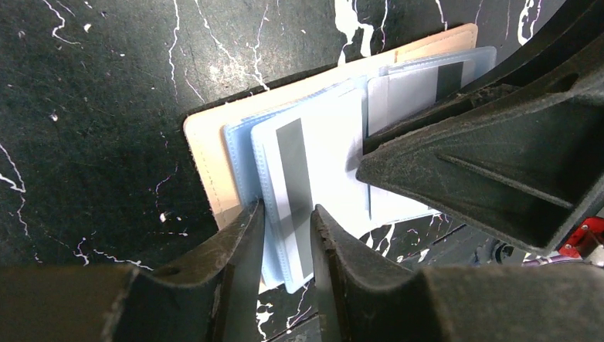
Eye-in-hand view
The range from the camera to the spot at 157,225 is 133 mm.
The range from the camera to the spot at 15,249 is 109 mm.
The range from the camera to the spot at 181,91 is 116 mm.
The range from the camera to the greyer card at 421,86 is 159 mm.
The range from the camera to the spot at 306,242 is 161 mm.
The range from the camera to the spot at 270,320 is 199 mm.
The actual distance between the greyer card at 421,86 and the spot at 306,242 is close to 92 mm.
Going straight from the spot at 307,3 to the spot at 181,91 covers 58 mm.
